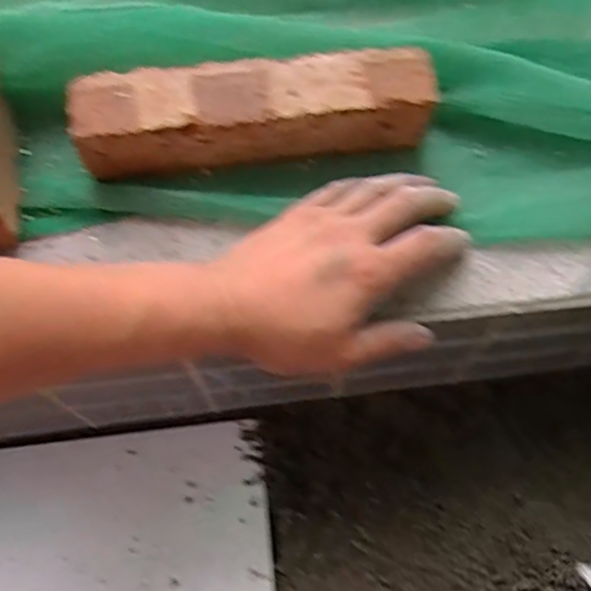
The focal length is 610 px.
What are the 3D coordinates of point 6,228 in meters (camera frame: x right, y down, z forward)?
(-0.174, -0.040, 0.365)

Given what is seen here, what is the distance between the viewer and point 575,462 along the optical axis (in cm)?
48.8

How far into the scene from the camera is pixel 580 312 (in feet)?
1.235

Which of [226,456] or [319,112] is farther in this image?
[226,456]

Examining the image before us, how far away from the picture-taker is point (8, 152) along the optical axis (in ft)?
1.287

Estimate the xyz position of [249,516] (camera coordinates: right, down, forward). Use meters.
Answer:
(-0.036, 0.172, 0.473)

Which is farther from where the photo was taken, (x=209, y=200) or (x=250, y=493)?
(x=250, y=493)

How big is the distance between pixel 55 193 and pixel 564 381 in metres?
0.425

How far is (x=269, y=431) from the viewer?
0.496m

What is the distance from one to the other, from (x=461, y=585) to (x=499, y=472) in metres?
0.092

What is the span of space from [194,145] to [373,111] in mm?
111

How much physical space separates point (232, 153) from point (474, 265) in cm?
16.8

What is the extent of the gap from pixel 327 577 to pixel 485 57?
380 millimetres

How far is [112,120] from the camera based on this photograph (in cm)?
35.4

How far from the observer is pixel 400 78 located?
37.0 cm

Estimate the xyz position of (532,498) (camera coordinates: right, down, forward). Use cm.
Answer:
(18.7, 16.0, 47.9)

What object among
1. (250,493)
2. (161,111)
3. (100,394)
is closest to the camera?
(161,111)

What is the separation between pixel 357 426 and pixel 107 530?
0.213 meters

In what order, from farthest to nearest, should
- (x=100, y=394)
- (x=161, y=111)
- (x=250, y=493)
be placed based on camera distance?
(x=250, y=493)
(x=100, y=394)
(x=161, y=111)

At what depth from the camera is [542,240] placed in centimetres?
38.4

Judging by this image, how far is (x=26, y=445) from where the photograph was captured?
49.5cm

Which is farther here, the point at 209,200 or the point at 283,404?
the point at 283,404

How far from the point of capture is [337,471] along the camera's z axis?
490 mm
